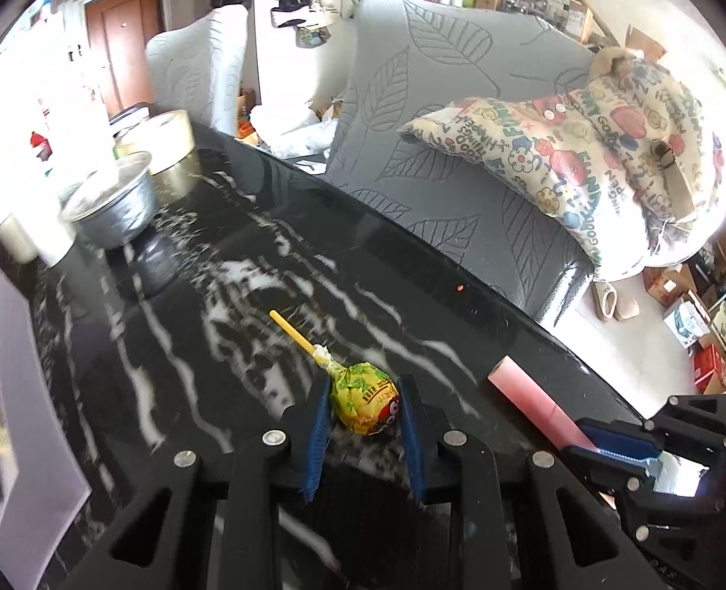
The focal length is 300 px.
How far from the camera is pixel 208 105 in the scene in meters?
0.357

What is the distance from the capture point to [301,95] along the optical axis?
1.664 meters

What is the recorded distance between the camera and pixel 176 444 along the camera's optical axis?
0.117 m

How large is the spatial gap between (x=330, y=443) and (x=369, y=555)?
60mm

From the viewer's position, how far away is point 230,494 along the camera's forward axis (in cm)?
5.2

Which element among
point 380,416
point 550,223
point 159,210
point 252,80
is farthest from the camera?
point 252,80

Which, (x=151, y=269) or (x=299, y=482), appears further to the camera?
(x=151, y=269)

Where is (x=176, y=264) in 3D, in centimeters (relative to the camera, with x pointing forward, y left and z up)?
(18.6, 13.6, 2.4)

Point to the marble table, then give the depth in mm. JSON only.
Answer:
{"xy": [245, 287], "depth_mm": 177}

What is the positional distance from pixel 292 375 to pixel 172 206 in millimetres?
203

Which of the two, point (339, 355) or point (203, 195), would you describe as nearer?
point (339, 355)

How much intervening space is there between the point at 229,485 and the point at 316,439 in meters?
0.030

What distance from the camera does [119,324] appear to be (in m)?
0.153

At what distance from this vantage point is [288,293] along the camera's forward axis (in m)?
0.176

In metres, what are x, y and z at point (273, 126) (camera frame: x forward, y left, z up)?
(1.533, 0.541, 1.027)

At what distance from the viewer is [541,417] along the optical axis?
0.125 metres

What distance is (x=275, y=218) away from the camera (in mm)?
217

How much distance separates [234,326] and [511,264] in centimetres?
28.8
